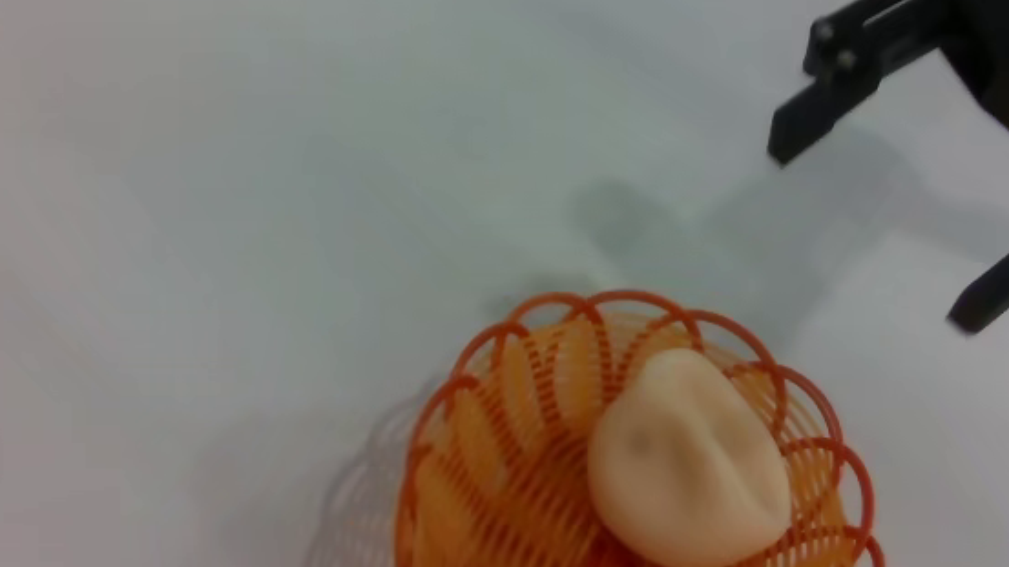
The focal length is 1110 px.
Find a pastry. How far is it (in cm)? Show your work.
Position in the image: (685, 463)
Opposite edges: (615, 400), (763, 548)
Span in the image = sqrt((763 - 615)**2 + (548 - 400)**2) = 209 px
Actual span ~ 5.9 cm
Depth = focal length * actual span / span in the image = 1110 * 5.9 / 209 = 31.3 cm
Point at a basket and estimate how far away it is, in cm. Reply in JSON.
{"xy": [489, 553], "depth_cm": 32.4}
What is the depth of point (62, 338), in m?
0.34
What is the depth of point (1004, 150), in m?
0.66
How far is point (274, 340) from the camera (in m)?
0.37
